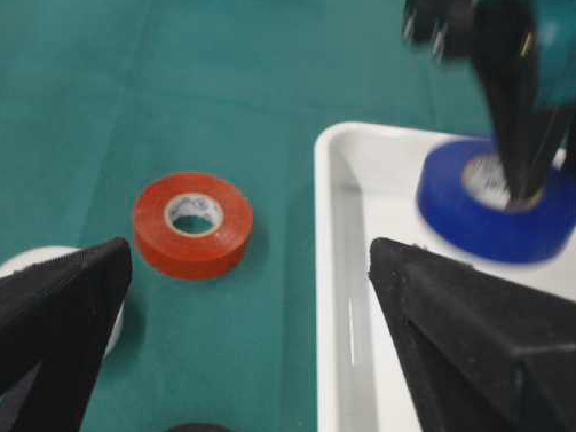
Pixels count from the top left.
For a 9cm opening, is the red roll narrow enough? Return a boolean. True
